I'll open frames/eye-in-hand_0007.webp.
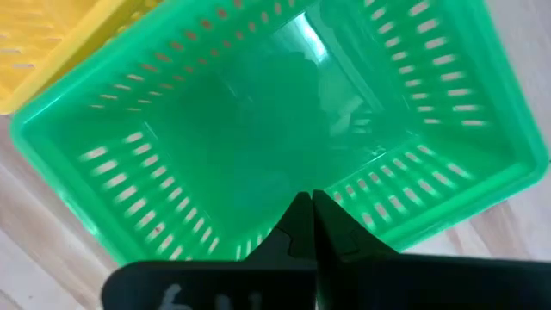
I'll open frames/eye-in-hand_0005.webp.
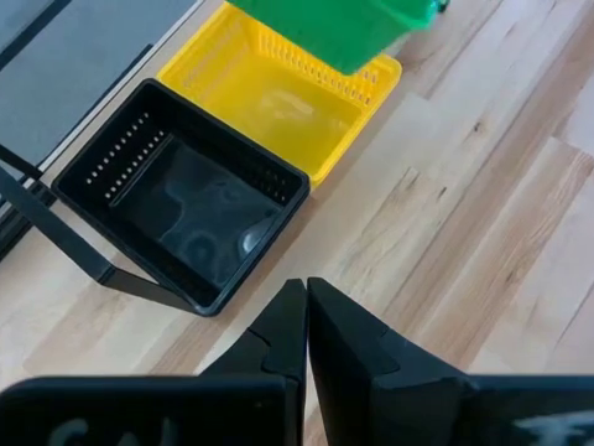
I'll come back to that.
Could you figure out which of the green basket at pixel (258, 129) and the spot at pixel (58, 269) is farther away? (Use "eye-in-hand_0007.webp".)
The spot at pixel (58, 269)

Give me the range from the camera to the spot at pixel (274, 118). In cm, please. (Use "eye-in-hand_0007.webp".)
16.9 cm

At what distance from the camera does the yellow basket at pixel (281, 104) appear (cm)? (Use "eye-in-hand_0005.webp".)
39.2 cm

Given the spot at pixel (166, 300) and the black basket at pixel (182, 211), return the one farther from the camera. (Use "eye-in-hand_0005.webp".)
The black basket at pixel (182, 211)

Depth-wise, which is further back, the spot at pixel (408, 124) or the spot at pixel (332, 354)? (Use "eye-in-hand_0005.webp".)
The spot at pixel (408, 124)

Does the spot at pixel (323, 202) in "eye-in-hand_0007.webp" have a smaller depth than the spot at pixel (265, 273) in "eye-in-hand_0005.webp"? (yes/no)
Yes

